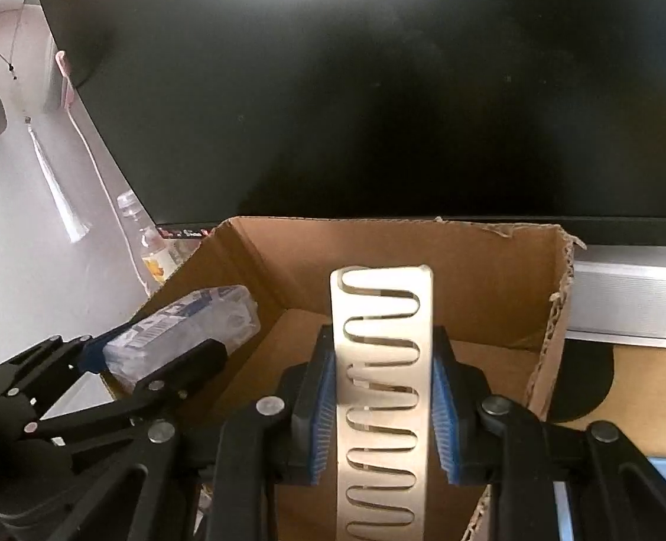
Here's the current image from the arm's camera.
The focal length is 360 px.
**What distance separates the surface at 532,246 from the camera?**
15.2cm

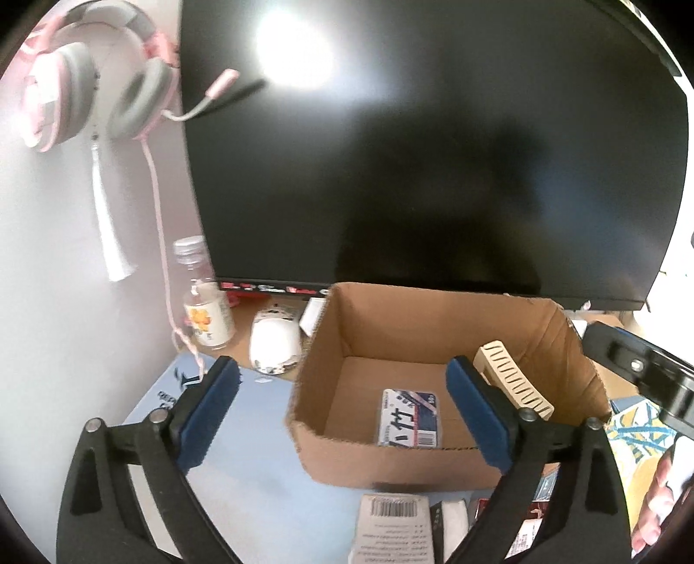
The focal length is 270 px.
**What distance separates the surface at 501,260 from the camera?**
21.1cm

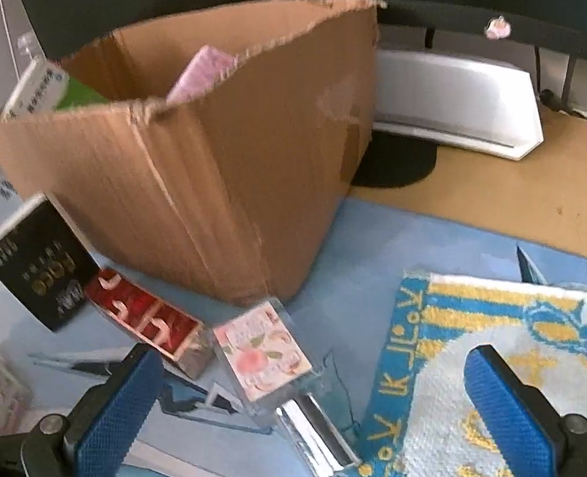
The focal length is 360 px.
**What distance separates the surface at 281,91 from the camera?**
11.4cm

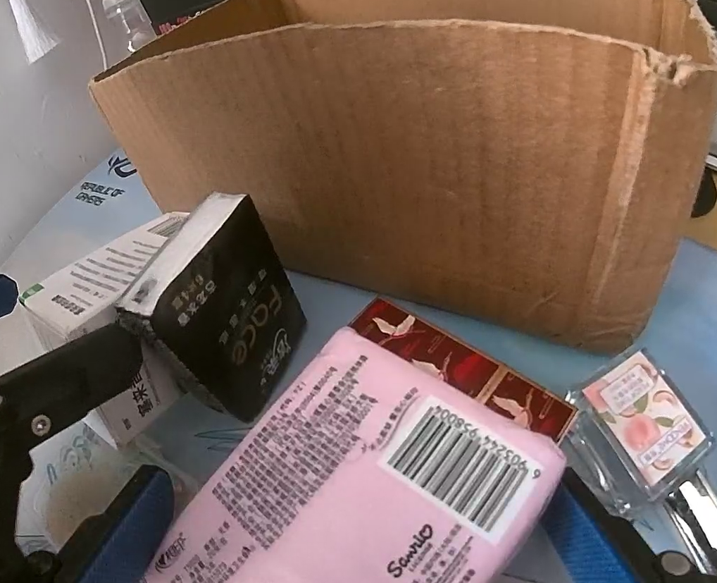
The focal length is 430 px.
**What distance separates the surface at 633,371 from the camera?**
10.7cm

